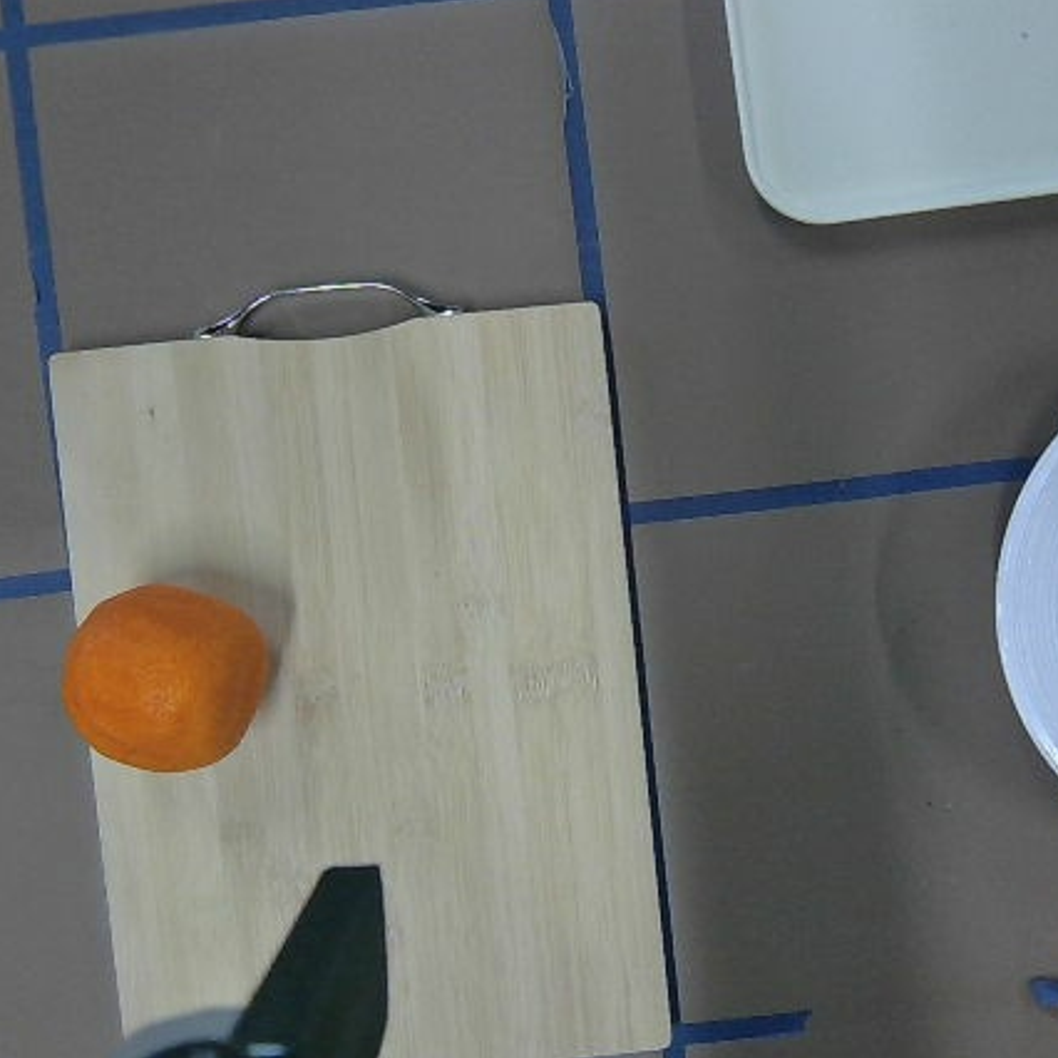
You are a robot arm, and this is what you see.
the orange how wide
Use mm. 75 mm
